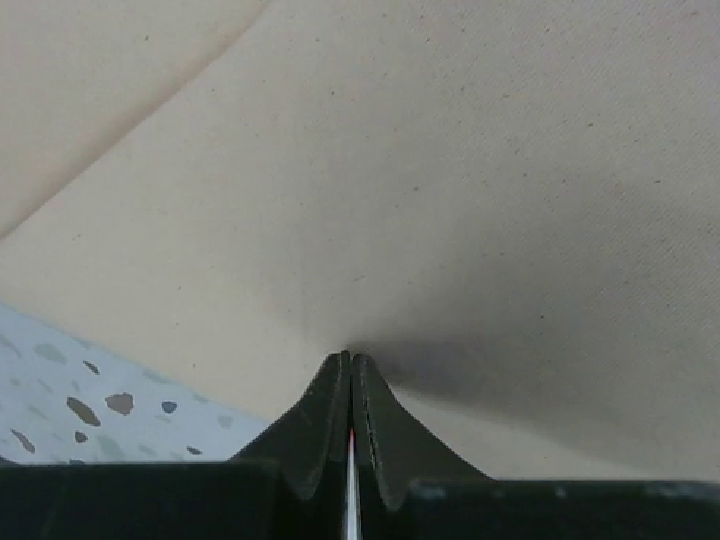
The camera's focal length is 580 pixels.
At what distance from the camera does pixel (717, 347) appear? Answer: Around 13.5 cm.
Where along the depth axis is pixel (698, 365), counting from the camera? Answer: The depth is 13.8 cm.
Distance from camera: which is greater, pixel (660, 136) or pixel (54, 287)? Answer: The farther one is pixel (54, 287).
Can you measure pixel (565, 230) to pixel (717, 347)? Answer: About 4.6 cm apart.
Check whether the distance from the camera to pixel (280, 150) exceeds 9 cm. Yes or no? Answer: Yes
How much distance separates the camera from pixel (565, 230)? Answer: 13.4 cm.
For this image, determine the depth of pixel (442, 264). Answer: Estimated at 15.0 cm.
